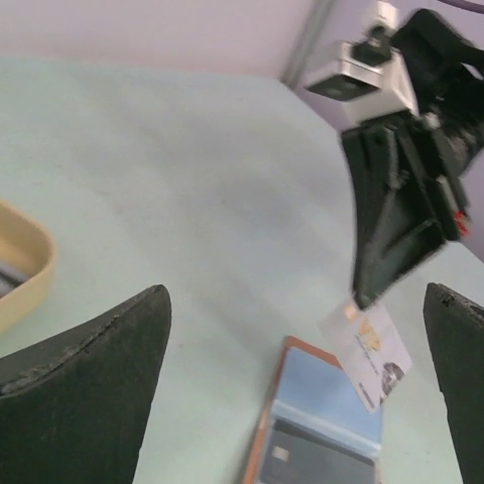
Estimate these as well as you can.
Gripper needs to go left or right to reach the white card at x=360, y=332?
right

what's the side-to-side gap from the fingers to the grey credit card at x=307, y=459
right 0.005 m

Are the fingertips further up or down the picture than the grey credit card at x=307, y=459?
up

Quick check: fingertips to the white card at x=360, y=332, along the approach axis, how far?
0.062 m

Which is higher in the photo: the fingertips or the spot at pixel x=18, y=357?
the fingertips

